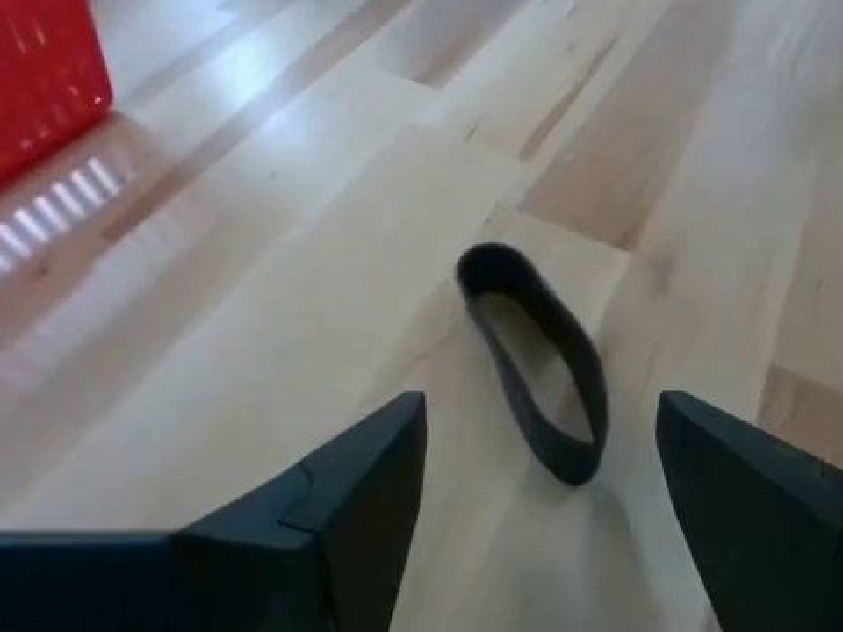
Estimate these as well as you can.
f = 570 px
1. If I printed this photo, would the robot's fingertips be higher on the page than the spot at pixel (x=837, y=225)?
no
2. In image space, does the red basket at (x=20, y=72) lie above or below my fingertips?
above
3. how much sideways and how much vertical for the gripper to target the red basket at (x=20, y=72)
left: 148 mm, up: 67 mm
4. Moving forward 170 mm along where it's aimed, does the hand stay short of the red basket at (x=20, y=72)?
no
